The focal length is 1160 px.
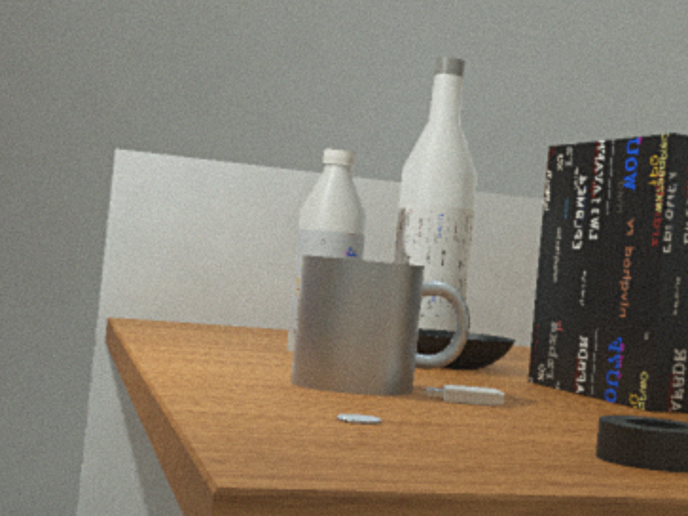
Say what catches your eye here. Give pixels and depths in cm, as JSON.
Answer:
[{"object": "plug", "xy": [469, 395], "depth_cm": 76.5}, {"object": "mug", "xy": [366, 327], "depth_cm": 77.6}]

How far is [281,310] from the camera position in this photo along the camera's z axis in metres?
1.41

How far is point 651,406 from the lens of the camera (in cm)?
80.9

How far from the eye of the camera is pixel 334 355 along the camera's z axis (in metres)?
0.78

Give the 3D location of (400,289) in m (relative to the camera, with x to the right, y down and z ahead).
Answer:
(0.038, 0.021, 0.784)

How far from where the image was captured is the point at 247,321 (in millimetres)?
1397

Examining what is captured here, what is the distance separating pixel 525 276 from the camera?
1.48 metres

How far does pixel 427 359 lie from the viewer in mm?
817

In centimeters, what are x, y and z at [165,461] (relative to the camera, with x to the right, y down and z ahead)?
(-8.8, 10.2, 60.2)

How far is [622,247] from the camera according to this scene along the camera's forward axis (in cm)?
85.6

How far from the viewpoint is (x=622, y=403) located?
0.84 meters
